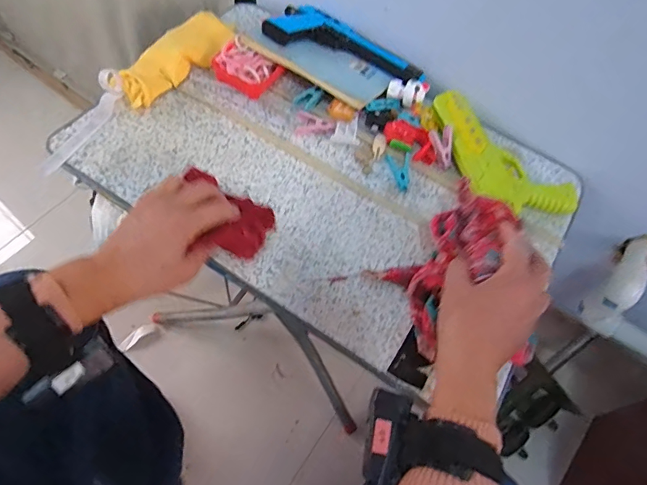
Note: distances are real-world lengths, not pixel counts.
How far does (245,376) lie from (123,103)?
540 millimetres

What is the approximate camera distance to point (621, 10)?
768 mm

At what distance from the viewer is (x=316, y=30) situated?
62.3cm

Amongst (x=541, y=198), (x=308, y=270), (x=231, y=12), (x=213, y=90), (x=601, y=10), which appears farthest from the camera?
(x=601, y=10)

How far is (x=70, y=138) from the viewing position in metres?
0.532

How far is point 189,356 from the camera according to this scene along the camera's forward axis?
2.863 ft

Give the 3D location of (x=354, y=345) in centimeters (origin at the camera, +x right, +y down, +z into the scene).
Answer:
(3.1, 10.6, 45.5)

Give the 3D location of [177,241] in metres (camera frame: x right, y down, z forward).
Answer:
(-0.138, -0.001, 0.418)

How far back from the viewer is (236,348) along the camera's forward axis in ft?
2.887

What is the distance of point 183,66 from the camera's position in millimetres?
600

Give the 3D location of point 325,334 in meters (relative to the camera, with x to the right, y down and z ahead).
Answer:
(0.002, 0.096, 0.461)

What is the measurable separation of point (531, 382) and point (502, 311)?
1.627ft

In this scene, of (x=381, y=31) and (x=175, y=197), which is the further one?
(x=381, y=31)

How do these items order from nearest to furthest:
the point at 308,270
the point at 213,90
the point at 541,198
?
the point at 308,270 → the point at 541,198 → the point at 213,90

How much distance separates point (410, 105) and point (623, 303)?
39.9 cm

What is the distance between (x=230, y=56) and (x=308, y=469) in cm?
67.6

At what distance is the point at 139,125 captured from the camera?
0.557 m

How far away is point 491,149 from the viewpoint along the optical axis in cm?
56.0

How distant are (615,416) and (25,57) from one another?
1631 mm

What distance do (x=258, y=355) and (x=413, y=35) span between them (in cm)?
69.8

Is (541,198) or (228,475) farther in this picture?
(228,475)

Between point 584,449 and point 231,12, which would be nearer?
point 231,12

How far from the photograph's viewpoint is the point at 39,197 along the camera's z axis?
165.8cm
